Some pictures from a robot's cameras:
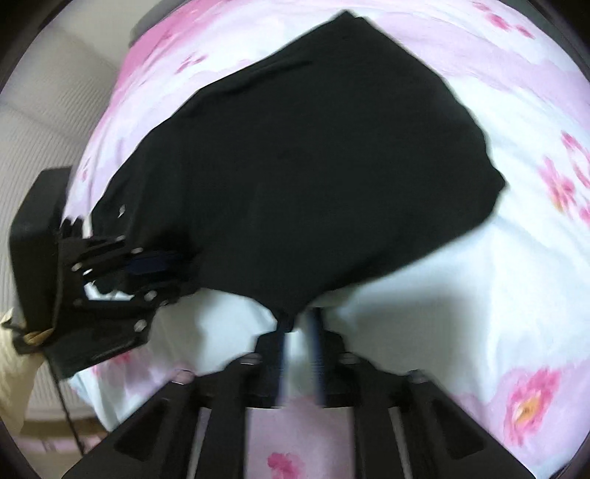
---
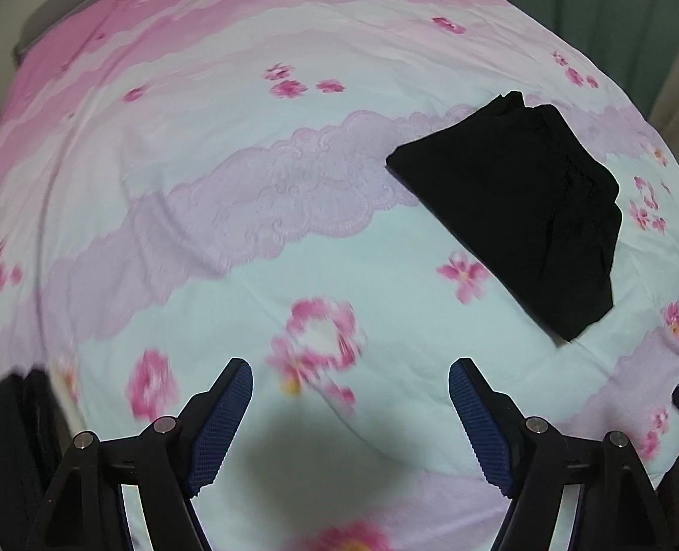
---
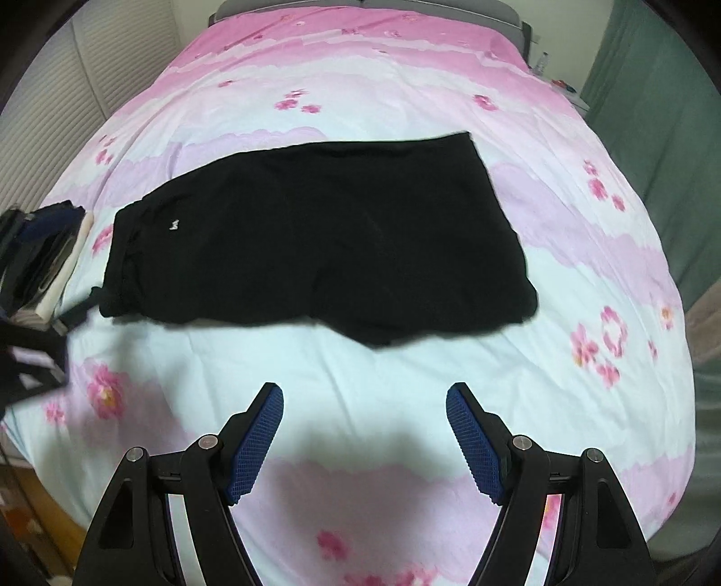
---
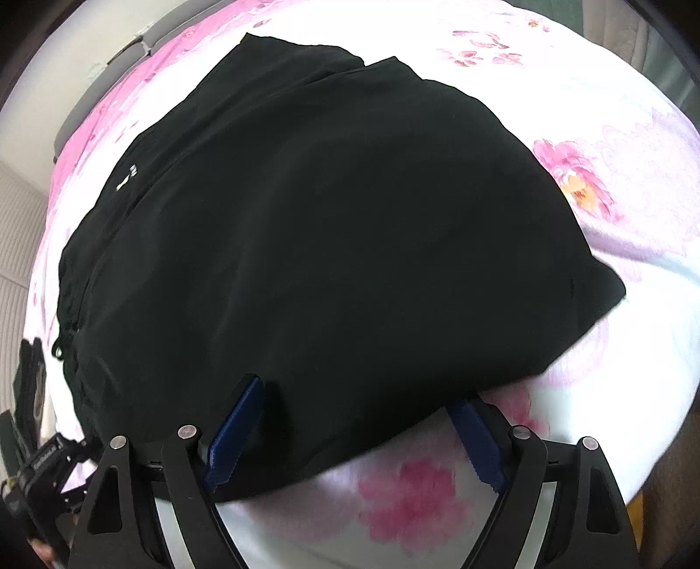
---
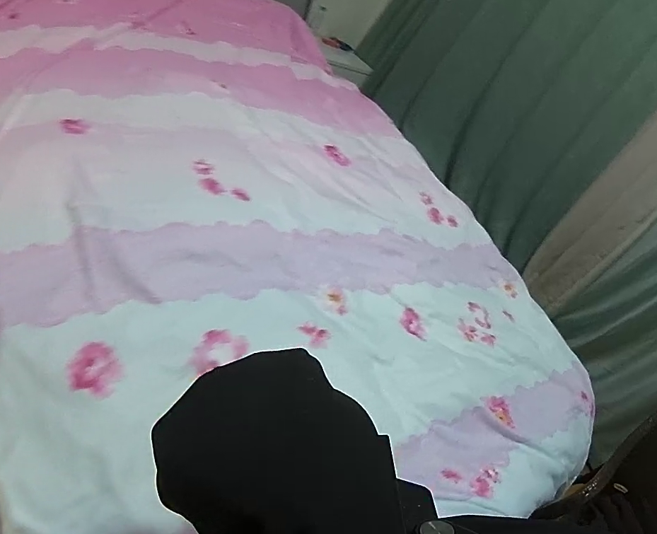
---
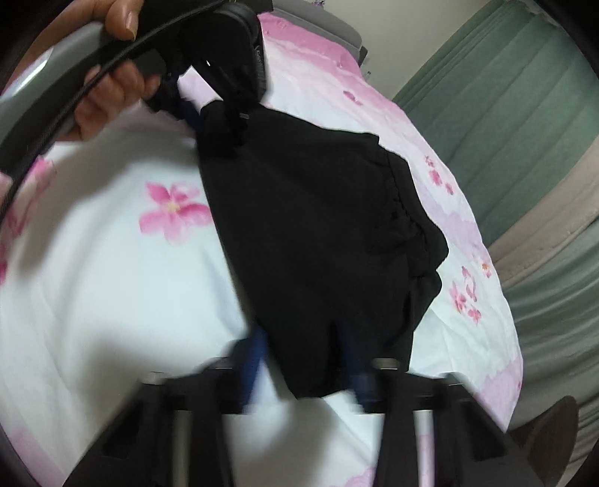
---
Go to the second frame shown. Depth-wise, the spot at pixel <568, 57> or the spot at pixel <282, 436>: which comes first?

The spot at pixel <282, 436>

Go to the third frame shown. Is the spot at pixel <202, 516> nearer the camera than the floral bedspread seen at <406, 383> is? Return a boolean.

True

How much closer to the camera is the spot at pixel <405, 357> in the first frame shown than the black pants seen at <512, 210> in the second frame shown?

22.3 cm

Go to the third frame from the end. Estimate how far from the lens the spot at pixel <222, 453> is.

6.4 cm

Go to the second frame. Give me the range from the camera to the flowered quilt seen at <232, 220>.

33.9 cm

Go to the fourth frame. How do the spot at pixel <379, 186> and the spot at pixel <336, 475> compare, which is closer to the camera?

The spot at pixel <336, 475>

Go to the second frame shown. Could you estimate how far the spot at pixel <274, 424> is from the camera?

27.0 cm

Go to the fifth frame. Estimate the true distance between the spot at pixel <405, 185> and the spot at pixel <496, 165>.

103.6 cm

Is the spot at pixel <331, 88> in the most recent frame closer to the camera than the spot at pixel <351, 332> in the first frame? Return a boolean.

False

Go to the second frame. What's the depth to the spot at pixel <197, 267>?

32.3 cm

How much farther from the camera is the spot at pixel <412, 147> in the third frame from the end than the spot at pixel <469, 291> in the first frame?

2.4 cm

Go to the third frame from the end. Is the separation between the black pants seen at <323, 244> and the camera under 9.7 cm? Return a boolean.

False

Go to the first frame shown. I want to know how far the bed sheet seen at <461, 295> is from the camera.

11.1 cm

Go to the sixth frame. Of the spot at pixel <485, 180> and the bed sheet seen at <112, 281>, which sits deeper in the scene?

The spot at pixel <485, 180>

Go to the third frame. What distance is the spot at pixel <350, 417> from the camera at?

22.2 cm

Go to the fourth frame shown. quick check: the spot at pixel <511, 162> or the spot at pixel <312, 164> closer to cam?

The spot at pixel <511, 162>

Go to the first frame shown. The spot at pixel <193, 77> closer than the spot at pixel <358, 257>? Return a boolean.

False

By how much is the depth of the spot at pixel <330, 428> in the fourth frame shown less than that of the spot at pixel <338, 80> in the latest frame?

44.9 cm

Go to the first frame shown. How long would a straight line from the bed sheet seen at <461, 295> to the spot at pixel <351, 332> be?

7.3 cm

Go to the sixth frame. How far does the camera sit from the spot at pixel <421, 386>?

6.3 cm

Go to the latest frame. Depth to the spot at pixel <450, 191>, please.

50.6 cm

